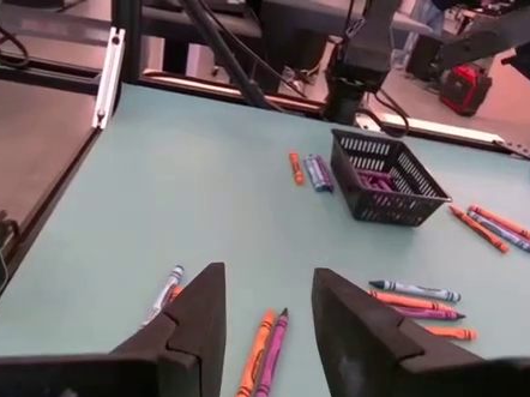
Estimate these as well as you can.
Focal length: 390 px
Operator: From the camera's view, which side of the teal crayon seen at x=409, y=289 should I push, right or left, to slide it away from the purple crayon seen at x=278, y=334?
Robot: left
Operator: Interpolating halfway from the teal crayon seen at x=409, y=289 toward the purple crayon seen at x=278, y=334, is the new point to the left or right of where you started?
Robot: left
